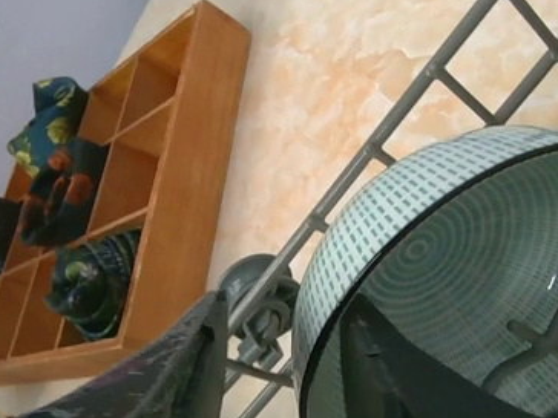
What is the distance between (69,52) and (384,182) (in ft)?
2.230

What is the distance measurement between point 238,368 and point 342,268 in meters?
0.093

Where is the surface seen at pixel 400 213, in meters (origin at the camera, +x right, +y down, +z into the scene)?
(0.025, 0.001, 0.121)

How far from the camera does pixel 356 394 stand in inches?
3.98

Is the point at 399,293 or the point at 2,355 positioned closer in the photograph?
the point at 399,293

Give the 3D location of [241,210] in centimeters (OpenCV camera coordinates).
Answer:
(-2.4, 0.1, 38.8)

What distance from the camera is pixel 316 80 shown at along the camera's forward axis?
382mm

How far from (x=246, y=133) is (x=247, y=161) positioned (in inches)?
1.03

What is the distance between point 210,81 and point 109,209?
0.120 meters

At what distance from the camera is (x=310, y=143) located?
36.1cm

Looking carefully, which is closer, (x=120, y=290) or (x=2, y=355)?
(x=120, y=290)

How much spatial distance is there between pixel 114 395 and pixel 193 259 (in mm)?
302

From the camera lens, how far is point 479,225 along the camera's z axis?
16.8 centimetres

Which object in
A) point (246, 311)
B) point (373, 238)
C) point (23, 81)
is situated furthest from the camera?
point (23, 81)

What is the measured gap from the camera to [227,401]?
325 mm

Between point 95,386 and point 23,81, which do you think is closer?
point 95,386

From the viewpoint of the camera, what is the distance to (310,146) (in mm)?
360

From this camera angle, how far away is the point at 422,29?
32.5cm

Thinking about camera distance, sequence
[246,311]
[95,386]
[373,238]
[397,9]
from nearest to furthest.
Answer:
[95,386]
[373,238]
[246,311]
[397,9]

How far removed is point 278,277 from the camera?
19.3cm

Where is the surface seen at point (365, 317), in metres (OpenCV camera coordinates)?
(0.017, 0.022, 0.119)

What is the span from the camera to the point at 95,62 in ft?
2.452

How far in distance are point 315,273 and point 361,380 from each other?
0.147 ft
